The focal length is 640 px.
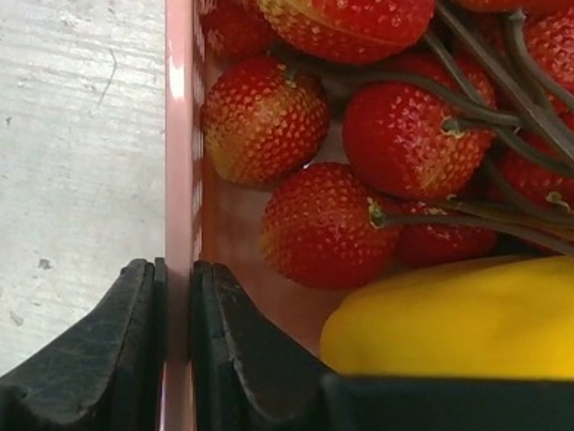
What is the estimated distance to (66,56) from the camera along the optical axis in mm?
209

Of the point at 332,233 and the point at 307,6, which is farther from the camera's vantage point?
the point at 332,233

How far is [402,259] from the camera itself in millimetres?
182

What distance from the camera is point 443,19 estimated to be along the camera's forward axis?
5.53 inches

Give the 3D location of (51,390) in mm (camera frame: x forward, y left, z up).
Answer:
(70, 27, -20)

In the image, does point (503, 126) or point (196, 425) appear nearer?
point (196, 425)

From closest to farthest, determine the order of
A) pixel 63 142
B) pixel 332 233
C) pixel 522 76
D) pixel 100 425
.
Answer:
1. pixel 100 425
2. pixel 522 76
3. pixel 332 233
4. pixel 63 142

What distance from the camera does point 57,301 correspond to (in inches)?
8.54

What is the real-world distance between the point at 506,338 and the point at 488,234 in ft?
0.142

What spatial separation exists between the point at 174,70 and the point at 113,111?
8.6 cm

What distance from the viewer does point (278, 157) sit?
0.579 ft

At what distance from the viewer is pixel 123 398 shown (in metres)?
0.077

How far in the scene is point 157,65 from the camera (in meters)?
0.214

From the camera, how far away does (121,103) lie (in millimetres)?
213

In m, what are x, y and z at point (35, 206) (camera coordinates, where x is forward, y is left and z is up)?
(0.213, 0.088, 0.003)

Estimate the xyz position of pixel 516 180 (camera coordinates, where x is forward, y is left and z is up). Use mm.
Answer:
(166, -55, 9)

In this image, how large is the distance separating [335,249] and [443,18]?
64 mm

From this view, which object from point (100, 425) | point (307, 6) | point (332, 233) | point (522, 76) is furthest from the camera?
point (332, 233)

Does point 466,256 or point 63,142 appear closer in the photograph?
point 466,256

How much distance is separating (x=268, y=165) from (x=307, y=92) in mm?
23

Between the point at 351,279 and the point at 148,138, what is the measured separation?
8.8 cm

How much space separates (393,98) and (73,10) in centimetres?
11.8

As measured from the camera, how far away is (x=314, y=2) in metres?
0.123
